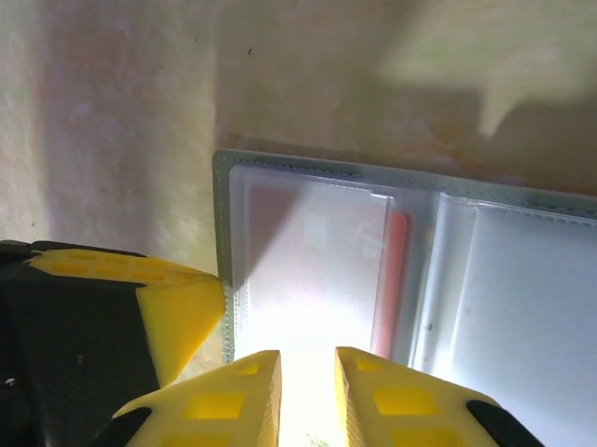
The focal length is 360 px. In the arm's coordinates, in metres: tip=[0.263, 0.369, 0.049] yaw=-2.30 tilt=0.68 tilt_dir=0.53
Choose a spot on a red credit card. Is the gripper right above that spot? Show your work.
Red credit card: pixel (391, 279)
Going straight down, the gripper lands at: (359, 323)
Gap right in the picture ≈ 0.010 m
Gap up in the picture ≈ 0.017 m
Picture right, in the arm's axes = (cos(yaw), sin(yaw)) = (cos(-2.30), sin(-2.30)) = (-0.666, -0.746)
Picture up, in the arm's axes = (-sin(yaw), cos(yaw)) = (0.746, -0.666)
Move = gap right × picture right + gap up × picture up = 0.010 × (-0.666, -0.746) + 0.017 × (0.746, -0.666) = (0.006, -0.019) m
New position = tip + move = (0.263, 0.369) + (0.006, -0.019) = (0.269, 0.350) m
Length of the move = √(0.006² + (-0.019)²) = 0.01992 m
Lined up (within 0.02 m)? 0.01992 < 0.02, so yes
